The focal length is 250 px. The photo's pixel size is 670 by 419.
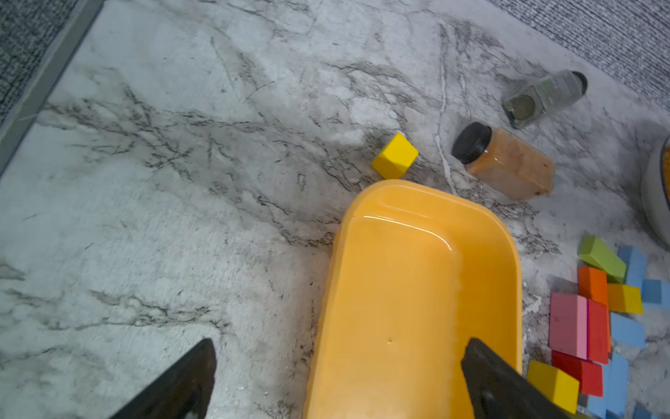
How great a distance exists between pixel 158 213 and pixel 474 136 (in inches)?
12.10

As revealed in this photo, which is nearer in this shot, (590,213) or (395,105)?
(395,105)

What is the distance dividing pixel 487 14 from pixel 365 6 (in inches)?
7.75

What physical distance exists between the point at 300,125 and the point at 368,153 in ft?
0.25

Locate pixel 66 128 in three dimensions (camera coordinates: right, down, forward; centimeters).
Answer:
(-20.9, -5.9, 19.6)

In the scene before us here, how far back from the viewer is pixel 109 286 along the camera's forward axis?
186 millimetres

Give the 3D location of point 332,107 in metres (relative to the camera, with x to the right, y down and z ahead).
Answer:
(-0.002, -0.100, 0.263)

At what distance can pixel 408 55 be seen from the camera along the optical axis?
304 mm

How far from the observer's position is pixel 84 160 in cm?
19.5

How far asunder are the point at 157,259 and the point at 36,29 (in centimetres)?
19.8

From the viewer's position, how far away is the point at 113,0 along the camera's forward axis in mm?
221

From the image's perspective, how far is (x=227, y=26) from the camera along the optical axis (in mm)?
246

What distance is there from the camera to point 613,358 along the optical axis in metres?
0.29

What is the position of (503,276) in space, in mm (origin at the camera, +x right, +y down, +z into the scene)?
(148, 55, 221)

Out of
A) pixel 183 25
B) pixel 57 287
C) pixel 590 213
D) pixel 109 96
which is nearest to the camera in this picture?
pixel 57 287

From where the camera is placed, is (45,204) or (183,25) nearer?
(45,204)

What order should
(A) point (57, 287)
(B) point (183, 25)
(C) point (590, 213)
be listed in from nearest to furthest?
(A) point (57, 287), (B) point (183, 25), (C) point (590, 213)

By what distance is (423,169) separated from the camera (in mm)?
282

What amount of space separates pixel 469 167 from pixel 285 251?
22.1cm

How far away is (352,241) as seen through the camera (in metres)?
0.24

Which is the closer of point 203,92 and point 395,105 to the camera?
point 203,92

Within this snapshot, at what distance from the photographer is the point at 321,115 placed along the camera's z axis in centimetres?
25.8

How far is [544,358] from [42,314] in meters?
0.46
